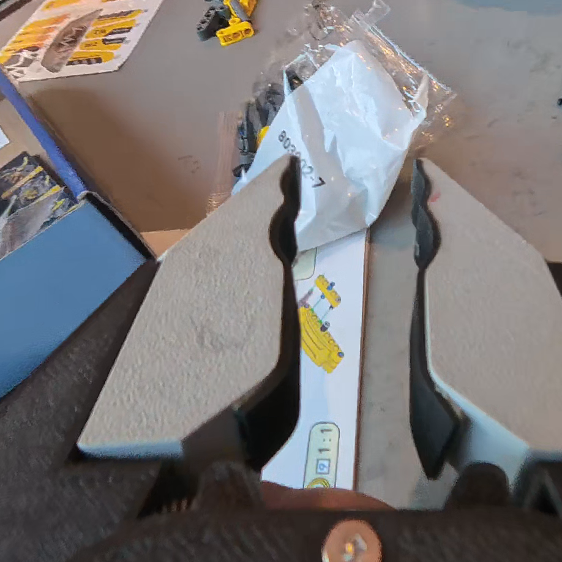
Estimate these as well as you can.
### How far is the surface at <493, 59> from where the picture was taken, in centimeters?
23.7 centimeters

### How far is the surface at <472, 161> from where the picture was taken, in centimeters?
21.0 centimeters

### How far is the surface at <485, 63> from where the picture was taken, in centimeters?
23.6 centimeters

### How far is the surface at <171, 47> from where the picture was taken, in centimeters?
33.9 centimeters

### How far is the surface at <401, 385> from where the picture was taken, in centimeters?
17.5 centimeters

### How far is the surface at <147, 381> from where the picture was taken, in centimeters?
7.8 centimeters

